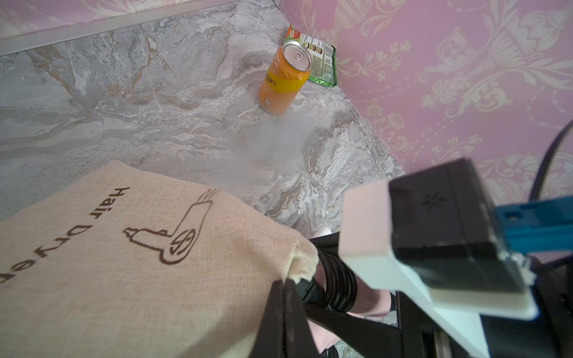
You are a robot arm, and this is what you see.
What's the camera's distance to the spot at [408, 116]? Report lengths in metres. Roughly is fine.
Around 0.53 m
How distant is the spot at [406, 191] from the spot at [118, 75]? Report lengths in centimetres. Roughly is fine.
Around 41 cm
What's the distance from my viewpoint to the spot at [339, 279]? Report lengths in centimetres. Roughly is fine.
Around 15 cm
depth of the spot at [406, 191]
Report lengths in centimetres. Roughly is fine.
Around 7 cm
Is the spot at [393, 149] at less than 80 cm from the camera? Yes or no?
Yes
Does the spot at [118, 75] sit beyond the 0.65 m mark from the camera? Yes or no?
No
